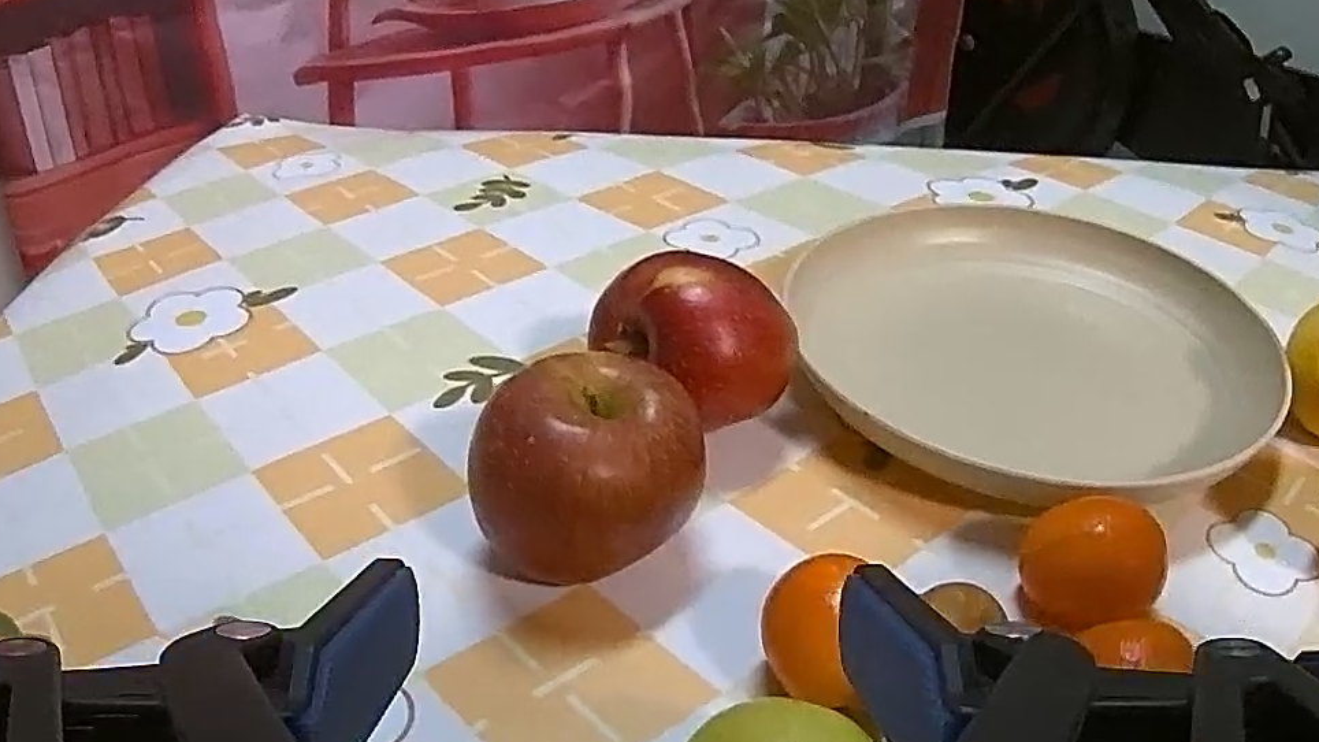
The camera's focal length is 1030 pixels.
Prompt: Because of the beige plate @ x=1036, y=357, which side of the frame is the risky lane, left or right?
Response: right

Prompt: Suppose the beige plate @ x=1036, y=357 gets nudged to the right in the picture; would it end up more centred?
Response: no

